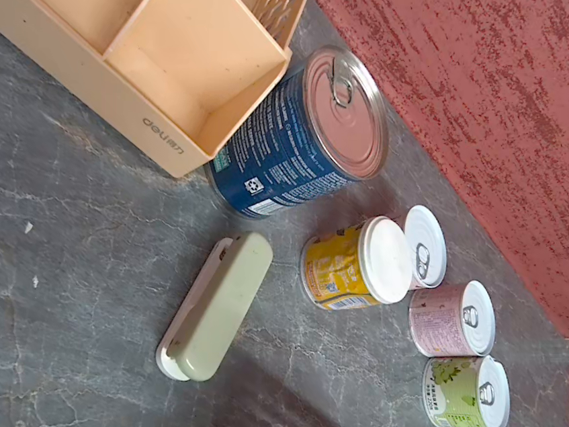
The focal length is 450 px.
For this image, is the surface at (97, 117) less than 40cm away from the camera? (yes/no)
Yes
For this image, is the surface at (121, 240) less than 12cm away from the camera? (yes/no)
No
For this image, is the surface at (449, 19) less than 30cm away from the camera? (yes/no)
No
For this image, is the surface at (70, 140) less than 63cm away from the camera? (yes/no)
Yes
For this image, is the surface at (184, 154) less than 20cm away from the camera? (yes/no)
No
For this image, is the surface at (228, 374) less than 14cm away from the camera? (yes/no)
No
